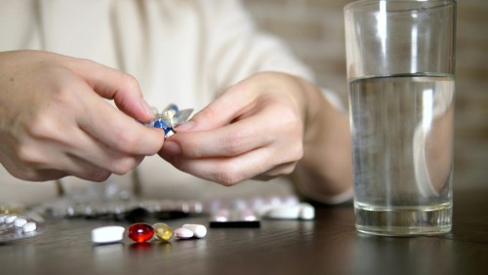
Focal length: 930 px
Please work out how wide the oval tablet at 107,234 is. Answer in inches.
The oval tablet at 107,234: about 0.4in.
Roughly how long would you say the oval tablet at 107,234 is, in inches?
Probably 0.7in.
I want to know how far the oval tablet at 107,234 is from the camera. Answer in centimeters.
Depth: 53.2cm.
